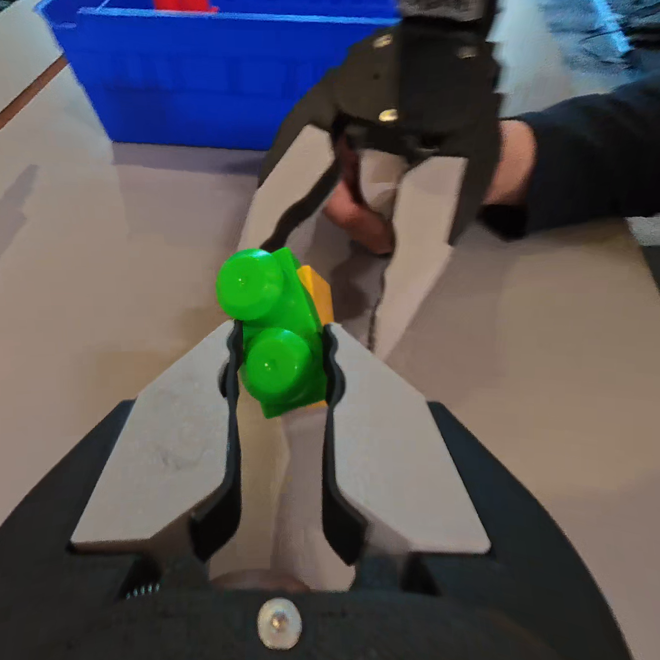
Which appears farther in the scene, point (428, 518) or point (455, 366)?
point (455, 366)

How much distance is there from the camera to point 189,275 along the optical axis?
0.890ft

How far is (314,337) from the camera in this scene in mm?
146

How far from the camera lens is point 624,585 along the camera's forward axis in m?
0.184

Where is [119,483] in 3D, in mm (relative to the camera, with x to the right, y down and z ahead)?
(-41, 30, 66)

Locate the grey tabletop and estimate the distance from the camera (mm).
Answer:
[52,299], 247 mm

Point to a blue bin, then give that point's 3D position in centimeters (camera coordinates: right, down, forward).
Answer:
(223, 69), at (-8.8, -20.3, 30.5)

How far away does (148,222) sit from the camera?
11.83 inches

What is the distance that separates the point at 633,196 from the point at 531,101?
0.202 meters

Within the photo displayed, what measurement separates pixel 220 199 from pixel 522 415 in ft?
0.905

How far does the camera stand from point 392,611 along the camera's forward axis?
0.049 meters

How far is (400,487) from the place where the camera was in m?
0.073

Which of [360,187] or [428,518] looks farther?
[360,187]

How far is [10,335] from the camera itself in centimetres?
22.7

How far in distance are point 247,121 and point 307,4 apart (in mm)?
198

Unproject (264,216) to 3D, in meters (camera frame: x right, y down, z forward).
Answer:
(-0.035, -0.056, 0.192)

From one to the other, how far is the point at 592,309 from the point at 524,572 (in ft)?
0.882

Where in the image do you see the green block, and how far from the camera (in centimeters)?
[274, 338], 12.9 centimeters

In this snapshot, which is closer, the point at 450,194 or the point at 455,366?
the point at 450,194

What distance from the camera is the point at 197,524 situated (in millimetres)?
62
